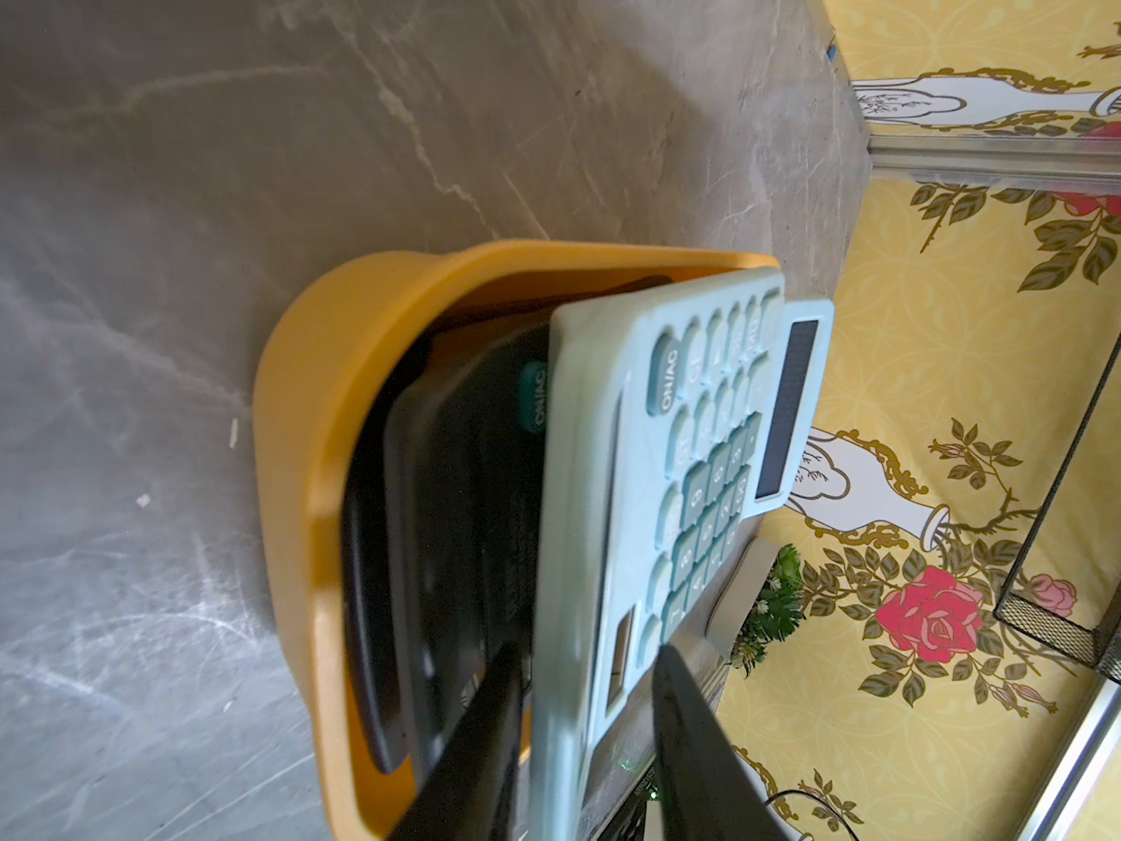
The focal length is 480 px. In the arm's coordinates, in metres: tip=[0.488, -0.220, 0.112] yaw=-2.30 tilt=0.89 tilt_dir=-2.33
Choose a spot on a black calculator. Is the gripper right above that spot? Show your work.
Black calculator: pixel (471, 503)
Going straight down, the gripper lands at: (582, 671)
Error right in the image ≈ -0.002 m
Error up in the image ≈ 0.026 m
Image right, in the arm's axes = (cos(yaw), sin(yaw)) = (cos(-2.30), sin(-2.30)) = (-0.666, -0.746)
Image up, in the arm's axes = (-sin(yaw), cos(yaw)) = (0.746, -0.666)
Move = error right × image right + error up × image up = -0.002 × (-0.666, -0.746) + 0.026 × (0.746, -0.666) = (0.021, -0.016) m
New position = tip + move = (0.488, -0.220) + (0.021, -0.016) = (0.509, -0.236) m
Distance to move = √(0.021² + (-0.016)²) = 0.026 m
Lined up (within 0.02 m)? 0.026 ≥ 0.02, so no
